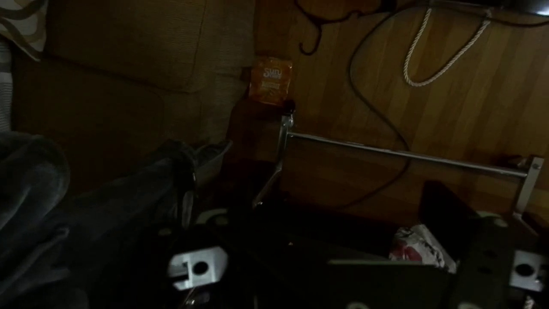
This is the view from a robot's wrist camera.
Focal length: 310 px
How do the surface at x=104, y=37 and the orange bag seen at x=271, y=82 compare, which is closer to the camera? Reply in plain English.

Looking at the surface at x=104, y=37 and the orange bag seen at x=271, y=82, what sits nearer the lens is the surface at x=104, y=37.

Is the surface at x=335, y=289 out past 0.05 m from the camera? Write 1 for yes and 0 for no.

1

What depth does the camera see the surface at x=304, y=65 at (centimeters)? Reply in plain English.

Along the camera's viewing axis, the surface at x=304, y=65 is 99.2 cm out.

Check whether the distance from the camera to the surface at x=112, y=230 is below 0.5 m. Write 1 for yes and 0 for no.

1

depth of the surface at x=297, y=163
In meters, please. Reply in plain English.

From where the picture was taken, the surface at x=297, y=163 is about 1.093 m away.

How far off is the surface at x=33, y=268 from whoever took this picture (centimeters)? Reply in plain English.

The depth of the surface at x=33, y=268 is 27.6 cm.

